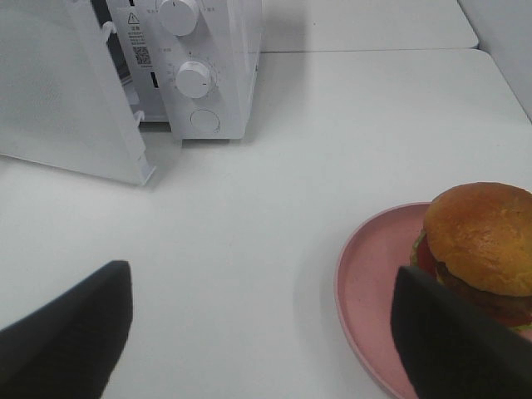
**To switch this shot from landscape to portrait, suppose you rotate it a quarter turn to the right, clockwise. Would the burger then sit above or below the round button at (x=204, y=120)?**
below

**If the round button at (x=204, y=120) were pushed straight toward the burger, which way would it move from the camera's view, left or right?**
right

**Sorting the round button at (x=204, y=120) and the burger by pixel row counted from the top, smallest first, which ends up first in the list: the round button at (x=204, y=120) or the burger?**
the round button

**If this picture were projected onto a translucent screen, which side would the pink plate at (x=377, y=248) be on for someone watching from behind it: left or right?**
left

